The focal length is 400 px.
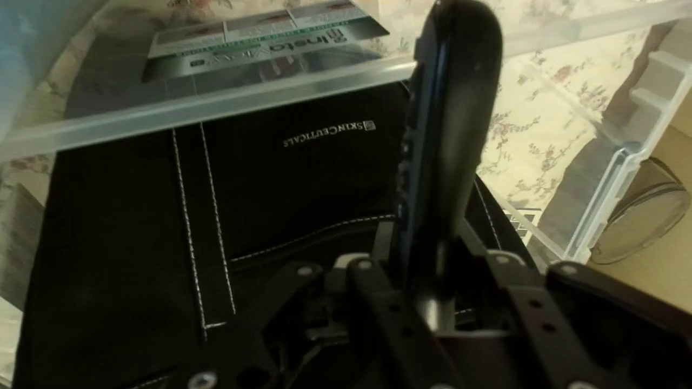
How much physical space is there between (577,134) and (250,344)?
2.276 ft

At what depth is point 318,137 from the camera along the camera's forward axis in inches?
14.25

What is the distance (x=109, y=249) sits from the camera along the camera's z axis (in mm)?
305

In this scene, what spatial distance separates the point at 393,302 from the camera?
9.9 cm

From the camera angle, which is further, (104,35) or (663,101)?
(104,35)

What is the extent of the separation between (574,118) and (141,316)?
25.11 inches

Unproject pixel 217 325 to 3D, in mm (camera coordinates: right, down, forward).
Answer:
(-102, 100, 310)

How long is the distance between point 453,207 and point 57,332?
29.4cm

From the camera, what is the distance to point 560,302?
0.116 meters

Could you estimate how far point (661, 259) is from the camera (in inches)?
71.70

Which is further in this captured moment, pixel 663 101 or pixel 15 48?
pixel 663 101

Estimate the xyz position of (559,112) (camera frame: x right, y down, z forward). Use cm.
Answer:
(31.8, -12.8, 60.0)

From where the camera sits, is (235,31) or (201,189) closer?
(235,31)

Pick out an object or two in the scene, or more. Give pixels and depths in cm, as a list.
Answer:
- slim black remote control [454, 108]: 11.7 cm

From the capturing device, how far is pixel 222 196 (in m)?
0.351

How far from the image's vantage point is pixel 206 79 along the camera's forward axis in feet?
0.741

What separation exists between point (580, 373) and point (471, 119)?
0.072 metres

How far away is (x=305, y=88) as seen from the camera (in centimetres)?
19.9
